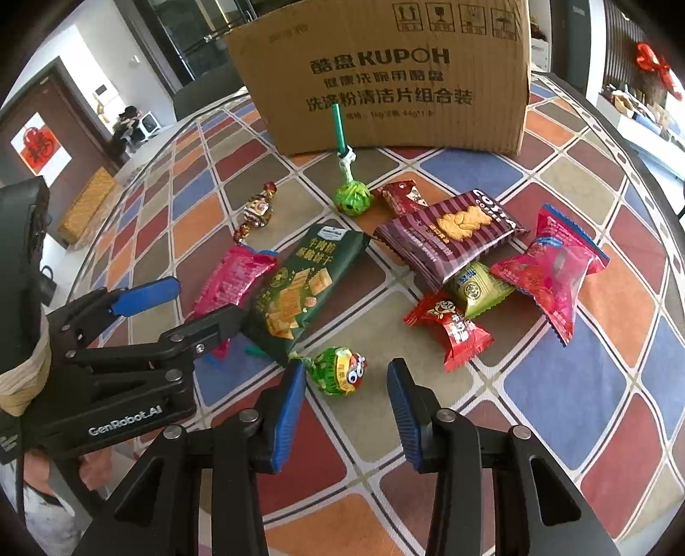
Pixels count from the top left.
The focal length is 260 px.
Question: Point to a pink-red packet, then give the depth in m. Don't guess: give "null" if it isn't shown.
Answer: (552, 270), 0.10 m

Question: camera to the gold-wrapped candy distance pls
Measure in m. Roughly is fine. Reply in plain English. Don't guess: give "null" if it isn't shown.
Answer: 0.19 m or so.

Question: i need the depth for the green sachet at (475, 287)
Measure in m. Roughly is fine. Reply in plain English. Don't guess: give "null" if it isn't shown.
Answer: Looks like 0.12 m.

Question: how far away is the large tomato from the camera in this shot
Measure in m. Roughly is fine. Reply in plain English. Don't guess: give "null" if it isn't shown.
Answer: null

